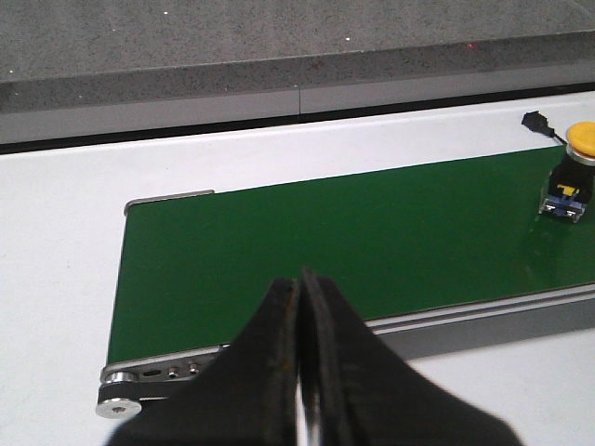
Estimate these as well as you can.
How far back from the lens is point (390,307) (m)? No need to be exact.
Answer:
0.33m
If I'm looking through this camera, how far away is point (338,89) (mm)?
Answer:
585mm
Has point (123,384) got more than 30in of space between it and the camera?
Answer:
nope
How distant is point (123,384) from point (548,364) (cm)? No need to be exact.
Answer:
32cm
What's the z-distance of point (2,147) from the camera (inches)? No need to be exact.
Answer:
23in
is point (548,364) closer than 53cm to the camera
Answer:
yep
